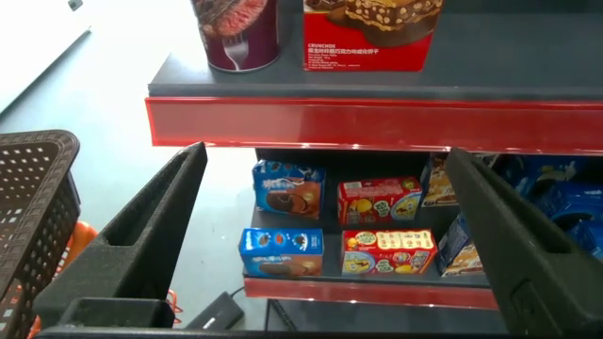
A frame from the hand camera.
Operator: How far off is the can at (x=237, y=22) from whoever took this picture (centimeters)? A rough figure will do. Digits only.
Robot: 23
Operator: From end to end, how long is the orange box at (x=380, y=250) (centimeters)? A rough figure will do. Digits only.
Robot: 15
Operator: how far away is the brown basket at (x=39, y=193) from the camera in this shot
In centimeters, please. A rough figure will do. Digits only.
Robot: 27
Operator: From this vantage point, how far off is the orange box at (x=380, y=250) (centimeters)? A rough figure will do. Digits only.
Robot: 50
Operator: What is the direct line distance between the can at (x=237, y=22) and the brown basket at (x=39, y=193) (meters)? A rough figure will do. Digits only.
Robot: 0.23
